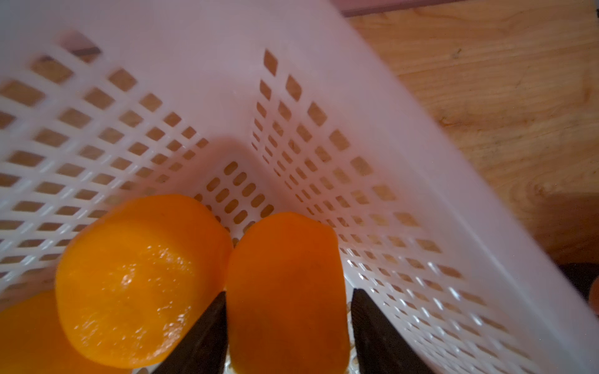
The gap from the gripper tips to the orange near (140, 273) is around 7 cm.
